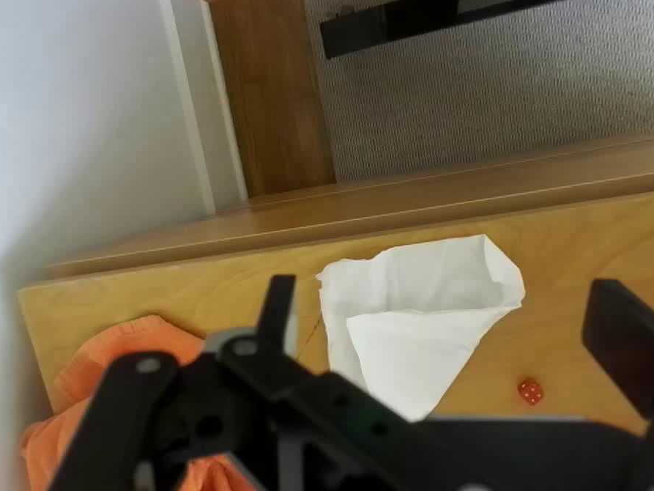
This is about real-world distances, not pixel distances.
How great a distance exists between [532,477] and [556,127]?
1.186m

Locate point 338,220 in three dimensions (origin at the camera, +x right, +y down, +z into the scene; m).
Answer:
(0.012, -0.024, 0.526)

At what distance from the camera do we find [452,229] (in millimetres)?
456

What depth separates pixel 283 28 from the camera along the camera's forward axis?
1222 millimetres

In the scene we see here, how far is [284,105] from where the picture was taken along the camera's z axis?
125.9 centimetres

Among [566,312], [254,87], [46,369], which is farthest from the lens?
[254,87]

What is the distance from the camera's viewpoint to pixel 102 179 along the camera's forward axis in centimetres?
76.3

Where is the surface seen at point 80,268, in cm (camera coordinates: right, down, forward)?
(-27.2, 2.5, 60.0)

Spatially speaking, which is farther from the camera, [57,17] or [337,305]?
[57,17]

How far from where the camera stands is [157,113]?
3.077 feet

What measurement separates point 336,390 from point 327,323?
39.8cm

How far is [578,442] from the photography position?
90mm

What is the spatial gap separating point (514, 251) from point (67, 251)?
0.528m

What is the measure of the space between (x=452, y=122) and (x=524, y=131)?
153mm

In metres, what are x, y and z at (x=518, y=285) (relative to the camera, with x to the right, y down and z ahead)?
(0.154, 0.032, 0.429)

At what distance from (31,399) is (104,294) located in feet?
0.501

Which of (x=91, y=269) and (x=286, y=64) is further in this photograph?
(x=286, y=64)

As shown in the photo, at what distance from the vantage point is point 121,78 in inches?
33.44

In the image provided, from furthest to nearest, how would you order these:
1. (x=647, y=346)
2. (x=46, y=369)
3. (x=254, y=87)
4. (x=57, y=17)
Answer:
(x=254, y=87) → (x=57, y=17) → (x=46, y=369) → (x=647, y=346)

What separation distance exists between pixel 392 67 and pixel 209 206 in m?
0.507

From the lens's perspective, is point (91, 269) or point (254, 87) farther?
point (254, 87)

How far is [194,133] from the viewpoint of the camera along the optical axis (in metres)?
1.066

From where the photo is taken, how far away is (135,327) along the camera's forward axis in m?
0.538
